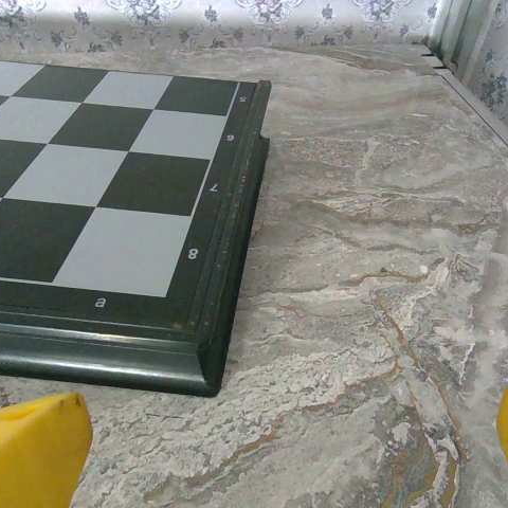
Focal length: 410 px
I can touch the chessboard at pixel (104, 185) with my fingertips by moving 8.2 centimetres to the left, 2.2 centimetres up and 10.6 centimetres forward.
